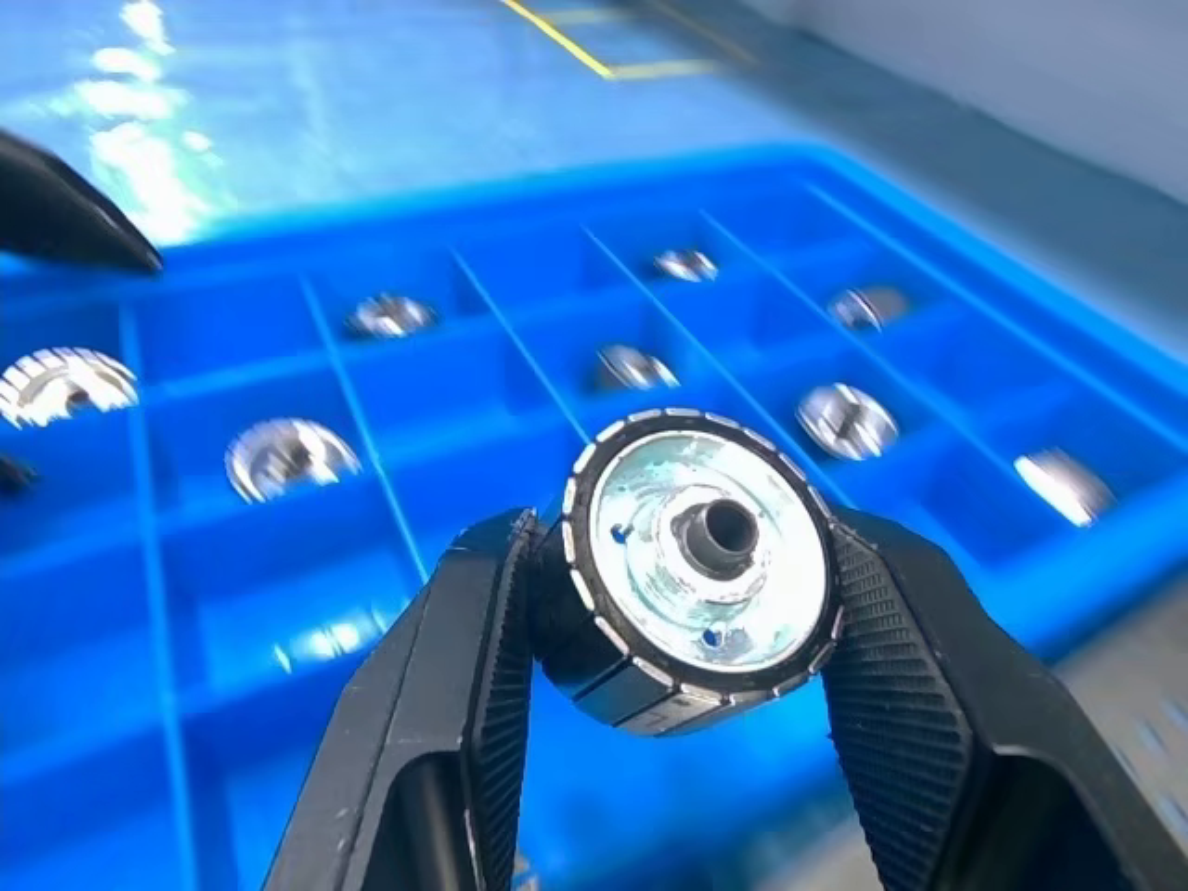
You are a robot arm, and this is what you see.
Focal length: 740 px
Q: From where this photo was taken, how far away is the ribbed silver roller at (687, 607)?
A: 8.3 centimetres
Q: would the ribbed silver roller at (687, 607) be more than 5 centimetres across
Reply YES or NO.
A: NO
